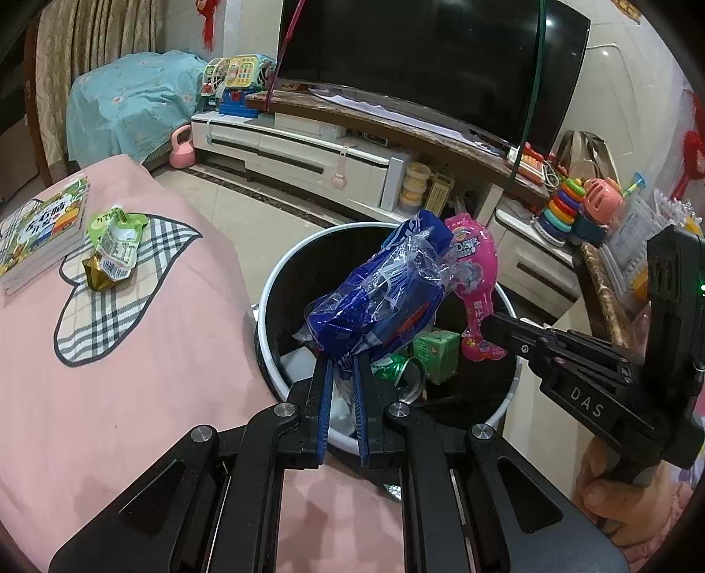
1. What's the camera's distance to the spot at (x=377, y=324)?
11.2 cm
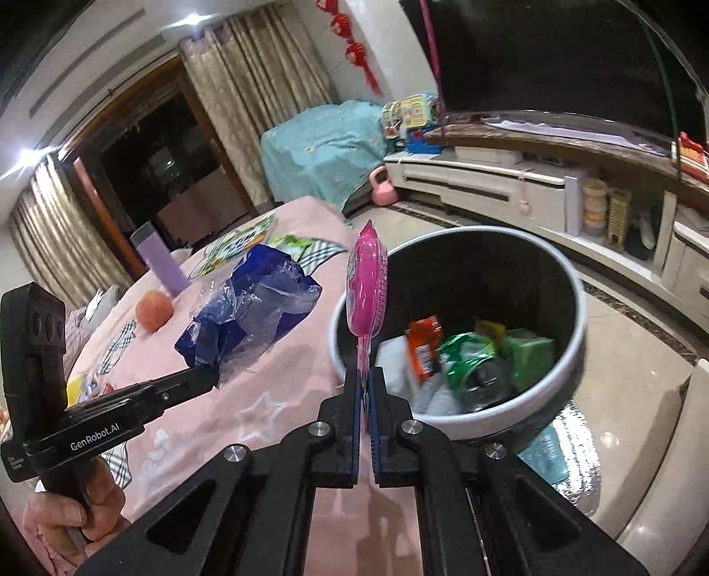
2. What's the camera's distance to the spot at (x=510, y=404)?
11.8 cm
